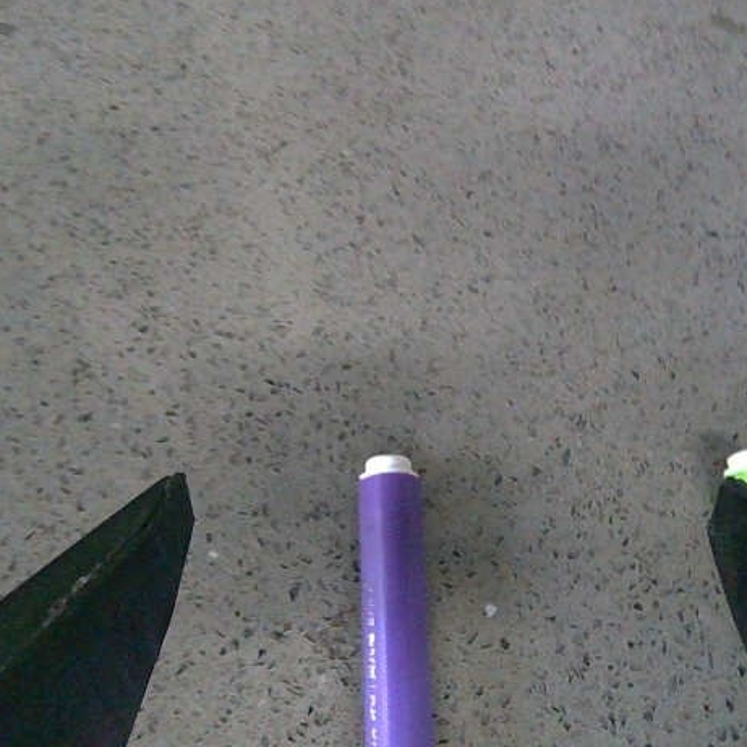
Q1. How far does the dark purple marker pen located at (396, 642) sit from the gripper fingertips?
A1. 6.1 cm.

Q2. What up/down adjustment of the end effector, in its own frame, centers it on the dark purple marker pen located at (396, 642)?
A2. Down: 5.8 cm.

